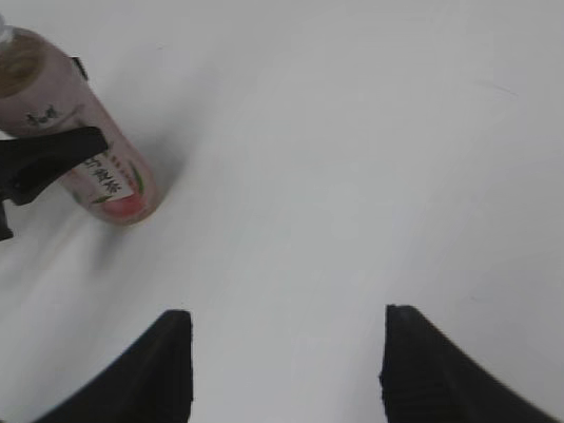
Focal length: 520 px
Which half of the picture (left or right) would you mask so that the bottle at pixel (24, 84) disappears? left
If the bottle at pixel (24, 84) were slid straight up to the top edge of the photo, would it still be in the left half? yes
